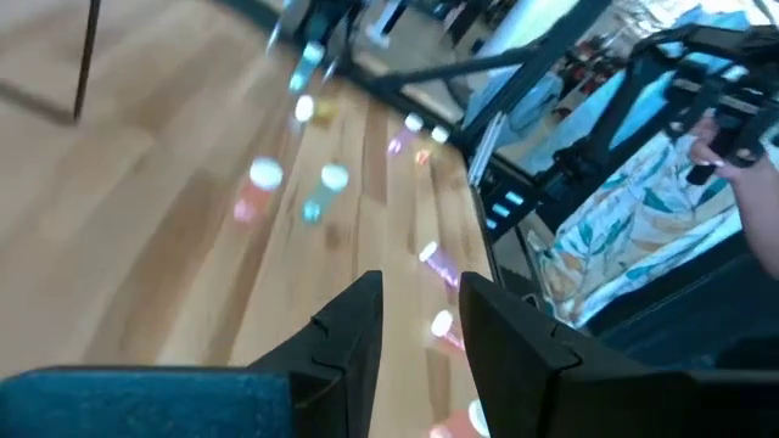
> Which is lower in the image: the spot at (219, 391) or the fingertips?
The spot at (219, 391)
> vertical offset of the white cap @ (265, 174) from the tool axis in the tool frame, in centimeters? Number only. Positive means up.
-2.1
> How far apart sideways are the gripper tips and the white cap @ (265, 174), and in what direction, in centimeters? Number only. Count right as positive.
-11.9
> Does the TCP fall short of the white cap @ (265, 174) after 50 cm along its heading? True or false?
False
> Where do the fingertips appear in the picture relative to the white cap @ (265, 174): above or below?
Below
